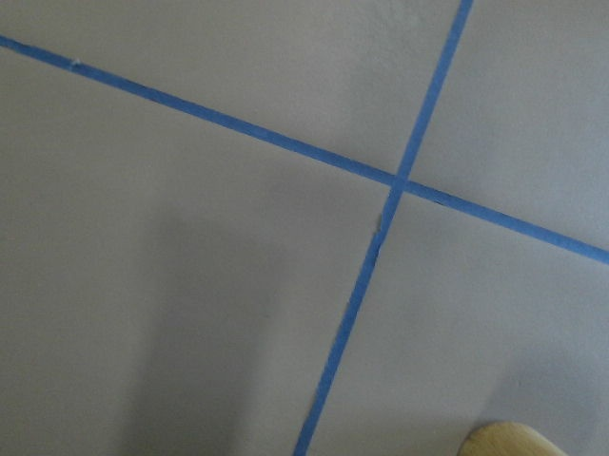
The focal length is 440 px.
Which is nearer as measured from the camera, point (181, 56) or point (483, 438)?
point (483, 438)

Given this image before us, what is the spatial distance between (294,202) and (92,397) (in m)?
0.225

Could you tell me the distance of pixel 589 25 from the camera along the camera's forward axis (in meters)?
0.368

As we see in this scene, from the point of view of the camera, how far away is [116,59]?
1.197ft

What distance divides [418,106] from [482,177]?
0.079 metres

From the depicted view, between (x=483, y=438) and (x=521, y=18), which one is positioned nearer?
(x=483, y=438)

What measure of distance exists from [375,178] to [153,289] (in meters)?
0.201

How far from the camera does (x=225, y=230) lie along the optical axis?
35.8 centimetres

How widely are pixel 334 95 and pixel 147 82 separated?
15.5 centimetres

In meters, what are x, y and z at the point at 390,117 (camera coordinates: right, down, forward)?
(0.070, -0.090, 0.363)

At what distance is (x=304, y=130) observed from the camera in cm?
36.2

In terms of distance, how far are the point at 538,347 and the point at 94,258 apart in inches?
14.40

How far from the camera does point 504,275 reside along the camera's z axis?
14.08 inches

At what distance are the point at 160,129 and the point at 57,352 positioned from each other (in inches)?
7.82

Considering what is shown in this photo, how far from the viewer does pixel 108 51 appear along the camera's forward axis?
1.198 feet

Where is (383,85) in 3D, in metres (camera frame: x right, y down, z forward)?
(0.065, -0.117, 0.365)

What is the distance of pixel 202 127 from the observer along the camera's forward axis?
36.2 cm

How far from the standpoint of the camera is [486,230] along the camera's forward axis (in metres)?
0.359

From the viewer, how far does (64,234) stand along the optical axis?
0.357m

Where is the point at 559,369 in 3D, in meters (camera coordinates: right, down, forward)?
(0.205, 0.115, 0.354)
